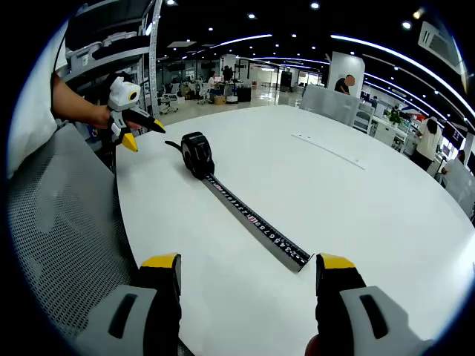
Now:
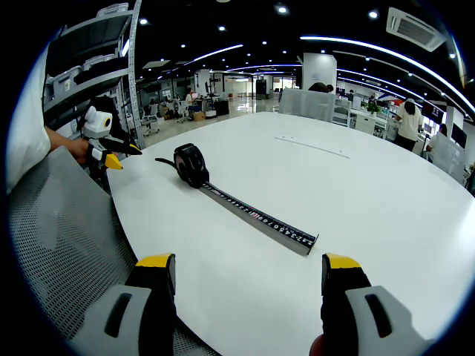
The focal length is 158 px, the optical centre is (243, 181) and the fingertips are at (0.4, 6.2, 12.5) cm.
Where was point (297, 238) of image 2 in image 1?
[291, 253]
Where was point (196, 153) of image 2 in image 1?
[203, 143]
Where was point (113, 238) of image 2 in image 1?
[111, 217]
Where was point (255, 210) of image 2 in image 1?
[254, 214]
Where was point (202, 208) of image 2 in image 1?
[202, 202]
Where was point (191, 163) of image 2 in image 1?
[196, 153]
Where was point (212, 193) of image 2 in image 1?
[214, 187]
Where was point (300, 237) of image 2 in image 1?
[295, 253]
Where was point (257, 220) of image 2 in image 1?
[253, 226]
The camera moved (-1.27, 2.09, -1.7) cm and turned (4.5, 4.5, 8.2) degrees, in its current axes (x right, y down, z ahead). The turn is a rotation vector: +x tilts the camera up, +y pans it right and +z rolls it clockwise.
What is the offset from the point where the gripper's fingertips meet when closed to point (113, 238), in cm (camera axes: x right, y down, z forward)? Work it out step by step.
Same point in image 1: (111, 217)
Lens distortion: too large to triangulate
Estimated depth ~ 20.9 cm
Right of the camera ~ -24.7 cm
Down from the camera ~ 10.8 cm
Offset = (right, down, depth) - fingertips = (-24.7, 10.8, 20.9) - (0.4, 6.2, 12.5) = (-25.1, 4.6, 8.4) cm
Between the fingers? no
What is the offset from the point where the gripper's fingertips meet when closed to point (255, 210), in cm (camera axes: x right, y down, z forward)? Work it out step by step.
Same point in image 1: (254, 214)
Lens distortion: small
With the camera's turn undone = (254, 214) rotated by (-4.5, -4.5, -8.2) degrees = (247, 226)
Disparity in y = 226 - 210 = 16 px
Pixels from centre = 226 - 181 = 45 px
Depth = (focal length * move down - pixels from centre * move ahead) / disparity = (158 * 2.09 - 45 * (-1.7)) / 16 = (330.22 - (-76.5)) / 16 = 406.72 / 16 = 25.4 cm
Right of the camera = (x - centre x) * depth / focal length = (255 - 243) * 25.4 / 158 = 1.9 cm
Down from the camera = (y - centre y) * depth / focal length = (210 - 181) * 25.4 / 158 = 4.7 cm
Offset = (right, down, depth) - fingertips = (1.9, 4.7, 25.4) - (0.4, 6.2, 12.5) = (1.5, -1.5, 12.9) cm
Between the fingers? no
